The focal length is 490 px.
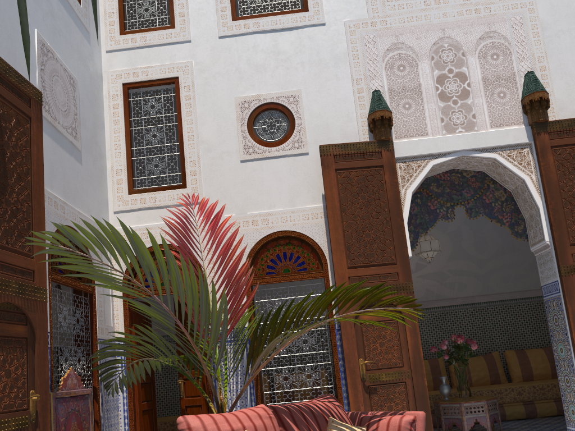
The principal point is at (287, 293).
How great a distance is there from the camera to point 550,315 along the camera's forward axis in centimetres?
384

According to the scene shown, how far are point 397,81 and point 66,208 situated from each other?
2710 millimetres

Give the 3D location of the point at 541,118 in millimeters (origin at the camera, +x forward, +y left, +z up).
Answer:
(3774, -1945, 1344)

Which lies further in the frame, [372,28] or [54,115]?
[372,28]

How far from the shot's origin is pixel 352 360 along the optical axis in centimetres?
355

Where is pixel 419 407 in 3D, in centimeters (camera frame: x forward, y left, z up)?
(352, -94, -82)

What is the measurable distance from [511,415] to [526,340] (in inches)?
46.2

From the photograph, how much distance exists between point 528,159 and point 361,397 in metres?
2.25

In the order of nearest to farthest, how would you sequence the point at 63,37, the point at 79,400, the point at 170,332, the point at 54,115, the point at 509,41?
the point at 170,332, the point at 79,400, the point at 54,115, the point at 63,37, the point at 509,41

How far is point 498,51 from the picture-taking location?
3.96m

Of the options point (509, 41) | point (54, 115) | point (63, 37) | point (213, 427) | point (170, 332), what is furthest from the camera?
point (509, 41)

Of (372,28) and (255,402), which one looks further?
(372,28)

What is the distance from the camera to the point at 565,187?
371cm

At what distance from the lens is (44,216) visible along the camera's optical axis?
105 inches

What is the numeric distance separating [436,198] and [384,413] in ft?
6.69

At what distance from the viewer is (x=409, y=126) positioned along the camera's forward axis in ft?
12.8

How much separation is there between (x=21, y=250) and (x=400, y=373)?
99.9 inches

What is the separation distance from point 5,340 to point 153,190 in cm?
197

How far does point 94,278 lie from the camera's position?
2.52 metres

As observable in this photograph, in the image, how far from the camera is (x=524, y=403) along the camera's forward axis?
5.12 m

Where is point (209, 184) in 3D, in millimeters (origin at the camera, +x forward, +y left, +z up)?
(3923, 625, 868)

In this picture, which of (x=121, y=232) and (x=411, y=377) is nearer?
(x=411, y=377)

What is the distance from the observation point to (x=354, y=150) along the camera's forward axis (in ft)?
12.5
